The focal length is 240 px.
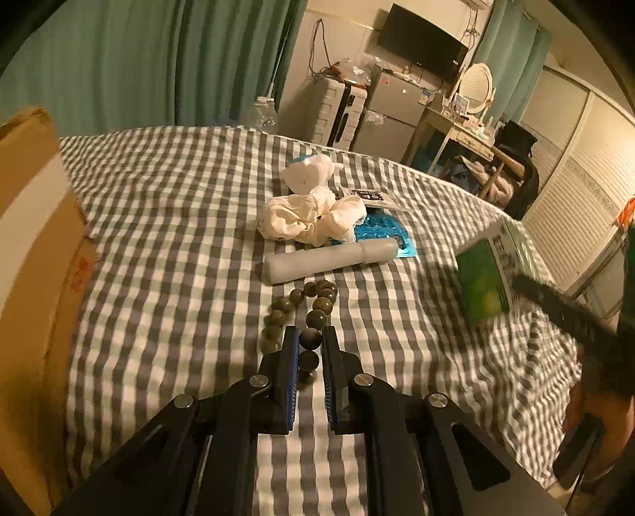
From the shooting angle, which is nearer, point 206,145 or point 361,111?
point 206,145

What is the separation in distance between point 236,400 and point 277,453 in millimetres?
87

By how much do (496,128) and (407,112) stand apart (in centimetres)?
117.5

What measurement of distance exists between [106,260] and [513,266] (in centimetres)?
36.8

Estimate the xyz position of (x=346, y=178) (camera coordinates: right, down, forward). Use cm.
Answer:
(5.0, -12.2, 30.6)

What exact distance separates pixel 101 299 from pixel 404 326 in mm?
251

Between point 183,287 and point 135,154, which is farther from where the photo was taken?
point 135,154

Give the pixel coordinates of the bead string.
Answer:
(311, 316)

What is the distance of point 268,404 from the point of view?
71mm

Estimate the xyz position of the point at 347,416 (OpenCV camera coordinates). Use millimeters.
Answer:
(12, 46, 66)

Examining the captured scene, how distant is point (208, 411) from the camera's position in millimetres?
64

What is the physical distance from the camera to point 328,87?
1133 millimetres

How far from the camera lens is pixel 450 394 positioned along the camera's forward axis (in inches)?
6.50

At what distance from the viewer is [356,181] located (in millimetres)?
307

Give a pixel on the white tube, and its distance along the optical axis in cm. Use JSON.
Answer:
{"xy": [331, 260], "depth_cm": 20.1}

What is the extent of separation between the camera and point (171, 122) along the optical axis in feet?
4.735

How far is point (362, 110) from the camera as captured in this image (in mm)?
1293

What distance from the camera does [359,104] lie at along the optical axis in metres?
1.229
